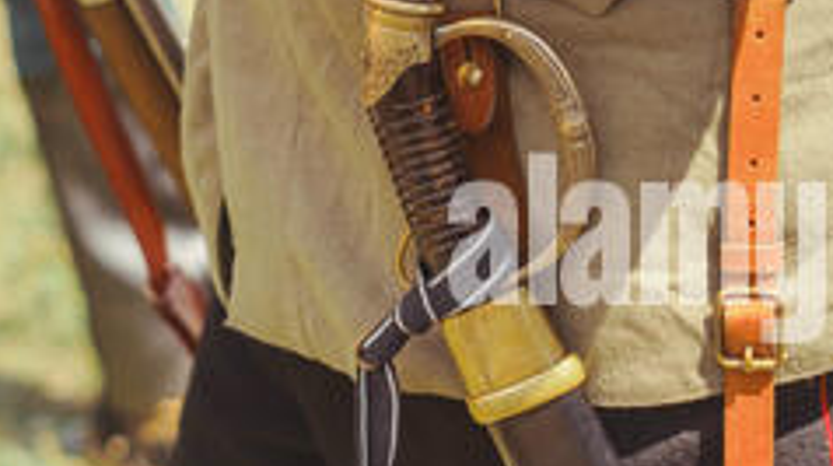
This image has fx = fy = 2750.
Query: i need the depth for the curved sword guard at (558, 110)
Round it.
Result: 42 inches
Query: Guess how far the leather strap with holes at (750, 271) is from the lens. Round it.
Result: 43 inches
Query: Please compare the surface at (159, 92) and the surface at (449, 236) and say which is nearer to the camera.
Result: The surface at (449, 236)
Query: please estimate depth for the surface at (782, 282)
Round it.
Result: 43 inches
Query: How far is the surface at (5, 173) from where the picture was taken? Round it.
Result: 108 inches
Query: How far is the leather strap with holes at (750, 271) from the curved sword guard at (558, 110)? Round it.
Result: 4 inches
